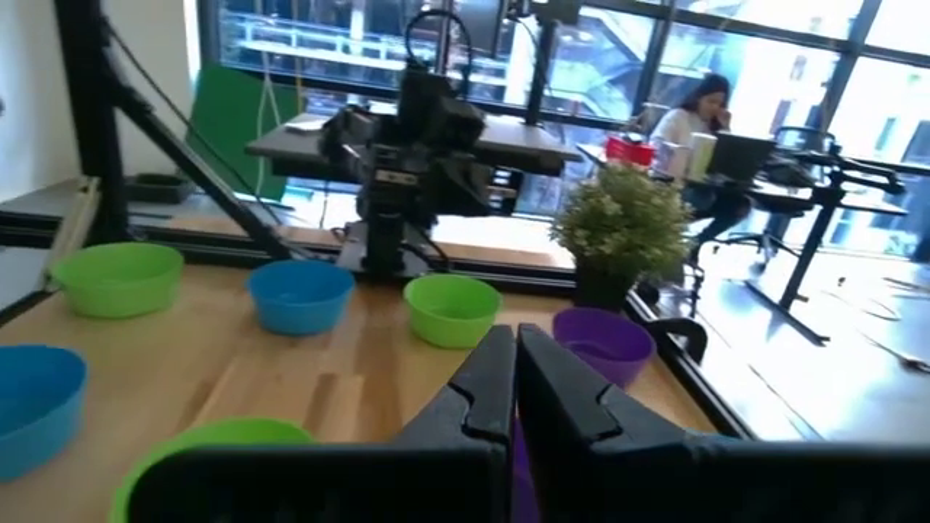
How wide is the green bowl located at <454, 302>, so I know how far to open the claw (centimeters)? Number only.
10.9
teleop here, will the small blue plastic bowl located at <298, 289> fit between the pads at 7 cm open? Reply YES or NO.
NO
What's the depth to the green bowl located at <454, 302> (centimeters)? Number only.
61.8
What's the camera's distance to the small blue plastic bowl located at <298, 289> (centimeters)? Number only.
59.6
